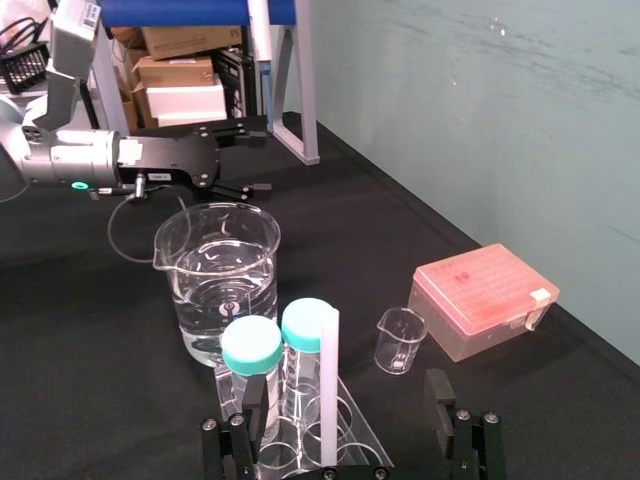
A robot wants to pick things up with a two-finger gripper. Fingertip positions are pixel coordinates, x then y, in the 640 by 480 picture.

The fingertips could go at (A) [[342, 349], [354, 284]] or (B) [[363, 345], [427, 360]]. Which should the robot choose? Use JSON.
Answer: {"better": "B", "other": "misses"}

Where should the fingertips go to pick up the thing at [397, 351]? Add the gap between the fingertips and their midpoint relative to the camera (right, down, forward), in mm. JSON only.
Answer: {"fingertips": [[364, 335], [430, 356]], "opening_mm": 62, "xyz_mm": [66, 90, 356]}

